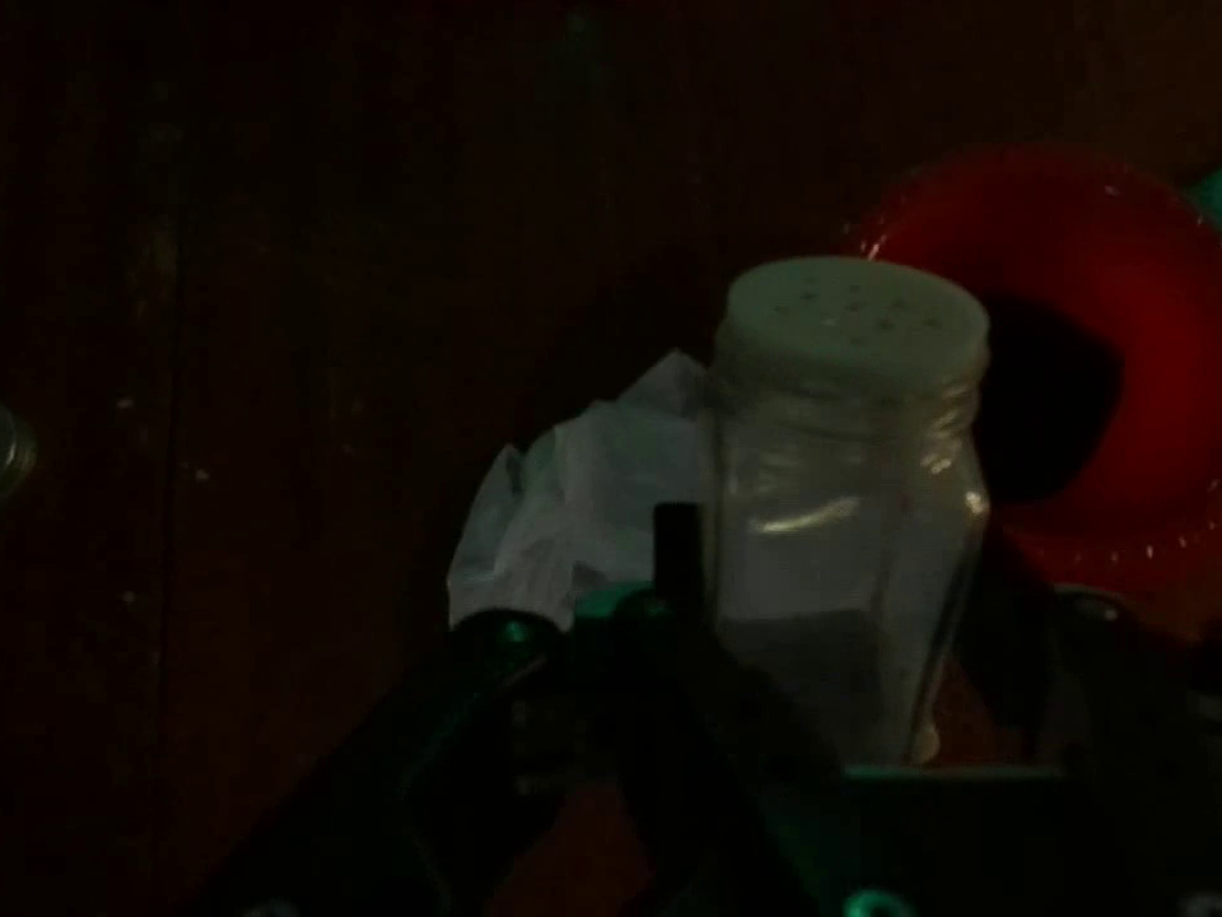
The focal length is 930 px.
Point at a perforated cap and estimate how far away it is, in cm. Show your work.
Position in the image: (859, 326)
Endpoints: (727, 305), (986, 346)
Apparent size = sqrt((986 - 727)^2 + (346 - 305)^2) = 262 px
Actual size ≈ 3.8 cm
Depth = focal length * actual size / apparent size = 930 * 3.8 / 262 = 13.5 cm
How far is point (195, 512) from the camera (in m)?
0.323
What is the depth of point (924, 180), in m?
0.303
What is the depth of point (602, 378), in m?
0.338
